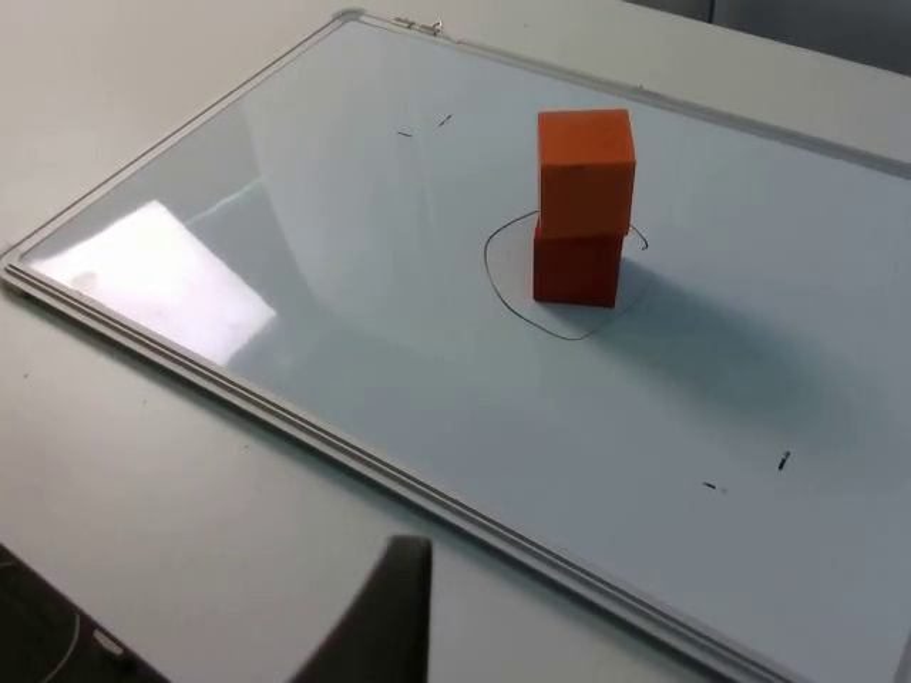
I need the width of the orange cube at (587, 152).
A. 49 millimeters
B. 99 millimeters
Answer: A
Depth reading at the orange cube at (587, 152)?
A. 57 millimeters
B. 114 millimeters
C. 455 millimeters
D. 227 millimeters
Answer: C
